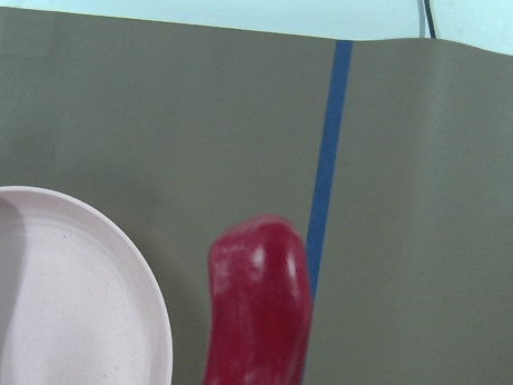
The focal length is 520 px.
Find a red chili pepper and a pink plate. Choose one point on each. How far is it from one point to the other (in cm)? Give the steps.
Red chili pepper: pixel (252, 353), depth: about 14.3 cm
Pink plate: pixel (55, 343), depth: about 32.7 cm
Difference in the image plane: about 11.0 cm
Depth difference = 32.7 - 14.3 = 18.4 cm
Total distance = sqrt(difference in the image plane^2 + depth difference^2) = sqrt(11.0^2 + 18.4^2) = 21.4 cm
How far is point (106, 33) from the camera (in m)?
0.350
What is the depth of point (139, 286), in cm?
31.2
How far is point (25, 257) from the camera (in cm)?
33.5
